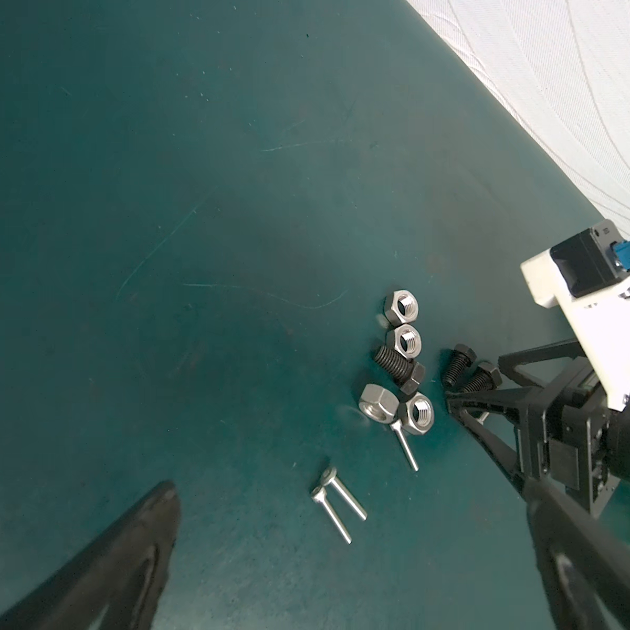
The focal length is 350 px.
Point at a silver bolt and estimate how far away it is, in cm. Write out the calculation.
Pixel: (321, 491)
Edge pixels: (316, 488), (340, 534)
Size in pixels = √((340 − 316)² + (534 − 488)²) = 52 px
Physical size ≈ 3.1 cm
Depth = focal length × physical size / size in pixels = 350 × 3.1 / 52 = 20.9 cm
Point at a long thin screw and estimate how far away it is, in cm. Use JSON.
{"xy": [397, 425], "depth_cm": 24.0}
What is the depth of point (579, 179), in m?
0.531
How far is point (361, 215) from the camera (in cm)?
28.4
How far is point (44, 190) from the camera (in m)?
0.178
